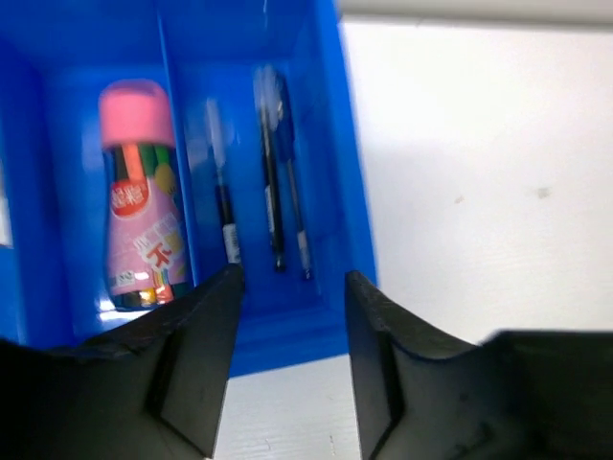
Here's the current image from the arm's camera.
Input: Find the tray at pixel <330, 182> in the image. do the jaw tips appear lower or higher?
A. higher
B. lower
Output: B. lower
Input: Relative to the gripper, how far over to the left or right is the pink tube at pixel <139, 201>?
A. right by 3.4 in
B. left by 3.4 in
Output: B. left by 3.4 in
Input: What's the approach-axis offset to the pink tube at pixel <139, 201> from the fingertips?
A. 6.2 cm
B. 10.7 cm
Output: A. 6.2 cm
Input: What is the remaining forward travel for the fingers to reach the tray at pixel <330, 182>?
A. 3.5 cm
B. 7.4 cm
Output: B. 7.4 cm
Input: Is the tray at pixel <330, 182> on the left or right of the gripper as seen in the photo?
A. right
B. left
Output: A. right
